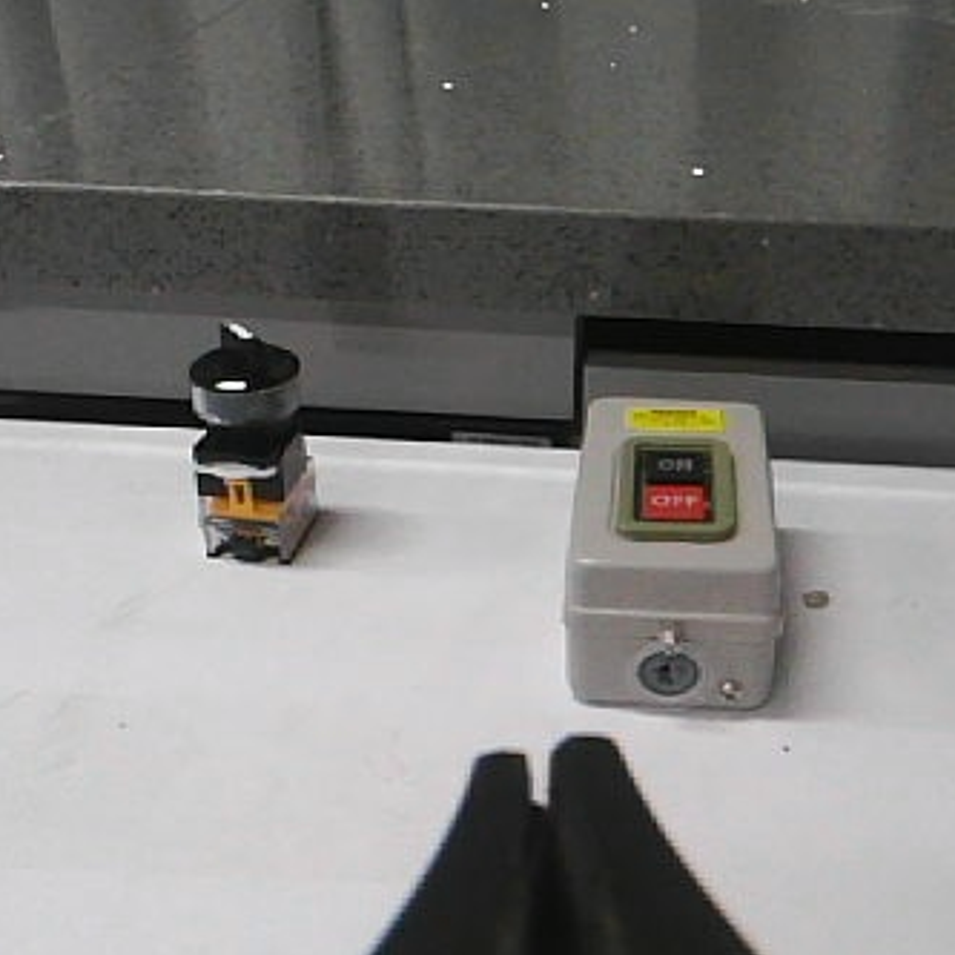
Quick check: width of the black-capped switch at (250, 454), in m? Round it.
0.03 metres
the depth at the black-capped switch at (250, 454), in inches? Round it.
17 inches
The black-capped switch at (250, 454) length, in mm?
78 millimetres
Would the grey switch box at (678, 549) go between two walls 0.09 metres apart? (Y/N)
Y
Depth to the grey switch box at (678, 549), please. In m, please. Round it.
0.38 metres
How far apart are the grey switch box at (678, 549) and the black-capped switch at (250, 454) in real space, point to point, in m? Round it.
0.14 metres
